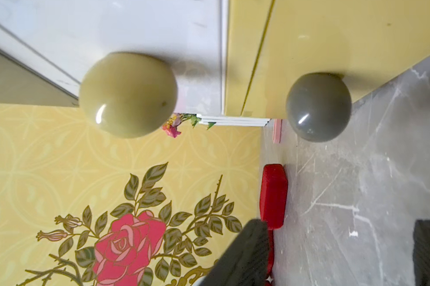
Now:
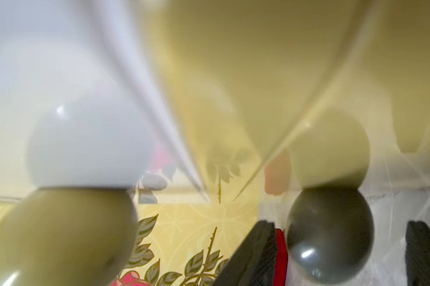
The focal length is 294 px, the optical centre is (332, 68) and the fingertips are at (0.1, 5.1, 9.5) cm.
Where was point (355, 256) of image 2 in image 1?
[337, 120]
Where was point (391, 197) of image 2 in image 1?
[370, 100]
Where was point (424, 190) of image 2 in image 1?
[391, 84]
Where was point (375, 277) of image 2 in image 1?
[357, 165]
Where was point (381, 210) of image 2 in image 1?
[362, 114]
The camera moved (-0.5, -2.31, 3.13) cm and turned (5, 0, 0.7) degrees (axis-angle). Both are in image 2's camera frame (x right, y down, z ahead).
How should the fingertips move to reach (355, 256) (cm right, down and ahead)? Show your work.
Same point in image 1: (337, 120)
Lens distortion: small
Corrected for the turn = (337, 120) rotated by (-5, 0, -0.7) degrees = (338, 147)
Parallax in y = 147 - 256 = -109 px
Pixels from centre = 147 - 68 = 79 px
Depth = (focal length * move down - pixels from centre * move ahead) / parallax = (294 * (-2.31) - 79 * 3.13) / (-109) = (-679.14 - 247.27) / (-109) = -926.41 / (-109) = 8.5 cm
Right of the camera ≈ 0.6 cm
Down from the camera ≈ 5.1 cm
Offset = (right, down, depth) - fingertips = (0.6, 5.1, 8.5) - (0.1, 5.1, 9.5) = (0.5, 0.0, -1.0) cm
Is that point where the fingertips would close? yes
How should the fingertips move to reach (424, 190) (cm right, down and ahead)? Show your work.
Same point in image 1: (391, 84)
Lens distortion: small, but non-square pixels can throw off triangulation
Estimated depth ≈ 11.1 cm
Right of the camera ≈ 3.5 cm
Down from the camera ≈ 4.3 cm
Offset = (right, down, depth) - fingertips = (3.5, 4.3, 11.1) - (0.1, 5.1, 9.5) = (3.4, -0.8, 1.6) cm
Is that point where the fingertips would close? no
